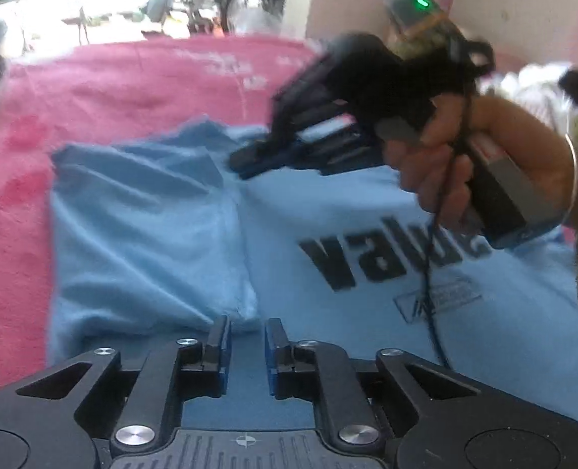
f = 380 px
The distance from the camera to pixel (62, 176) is 10 inches.
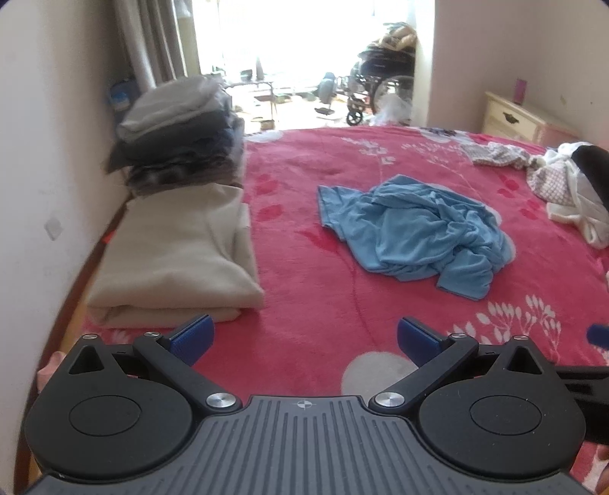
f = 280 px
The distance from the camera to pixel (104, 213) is 49 inches.
